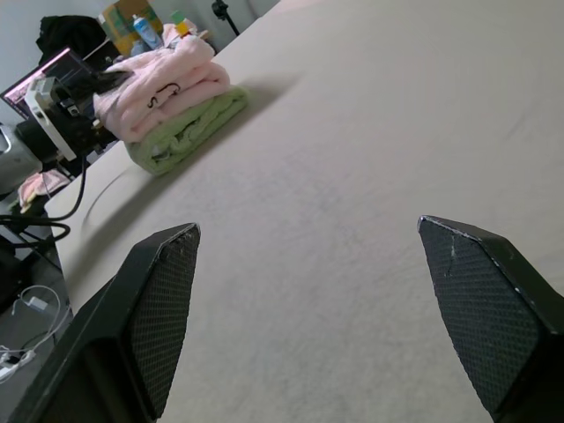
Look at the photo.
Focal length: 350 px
Ignore everything else; how wide is the towel at 174,138? (in cm) It's about 4.4 centimetres across.
Could you estimate how far the pink terry cloth at 171,81 is from the camera? (in cm) That's 39.6 centimetres.
How much does the towel at 174,138 measure along its longest side? (in cm) About 16.2 centimetres.
